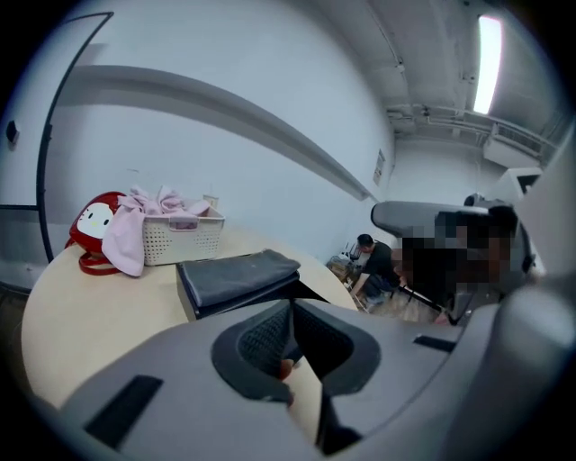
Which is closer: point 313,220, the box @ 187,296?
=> the box @ 187,296
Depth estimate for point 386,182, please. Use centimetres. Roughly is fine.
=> 210 cm
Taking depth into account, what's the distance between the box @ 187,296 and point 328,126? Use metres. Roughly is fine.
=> 1.31 m
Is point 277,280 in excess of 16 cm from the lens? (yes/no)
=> yes
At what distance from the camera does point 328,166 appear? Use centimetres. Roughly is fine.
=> 125 cm
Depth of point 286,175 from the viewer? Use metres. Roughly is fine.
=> 1.02 m
